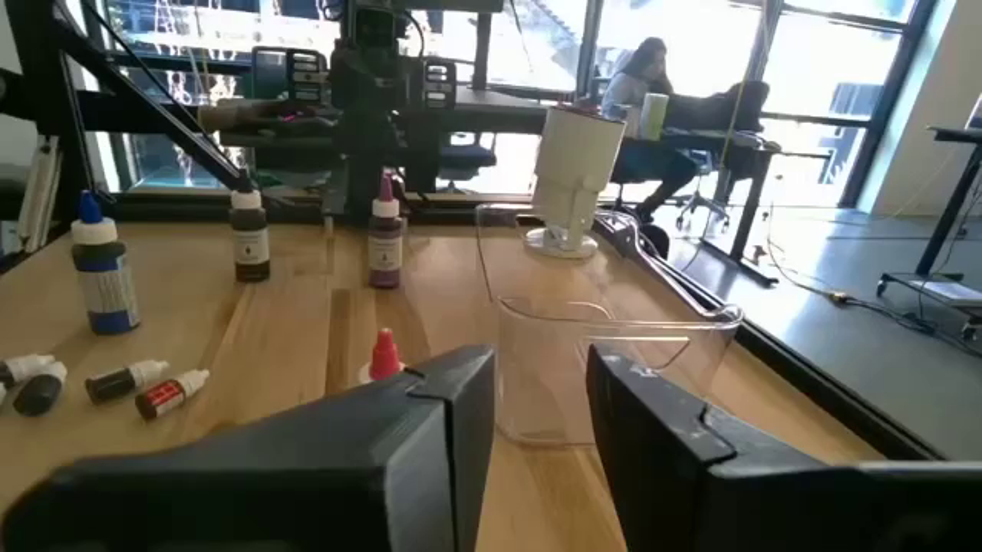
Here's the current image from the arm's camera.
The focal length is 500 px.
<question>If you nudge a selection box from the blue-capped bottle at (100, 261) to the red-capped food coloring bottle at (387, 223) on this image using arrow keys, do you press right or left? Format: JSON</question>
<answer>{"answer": "right"}</answer>
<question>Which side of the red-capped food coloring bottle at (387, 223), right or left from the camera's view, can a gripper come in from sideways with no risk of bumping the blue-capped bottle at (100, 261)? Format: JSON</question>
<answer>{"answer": "right"}</answer>
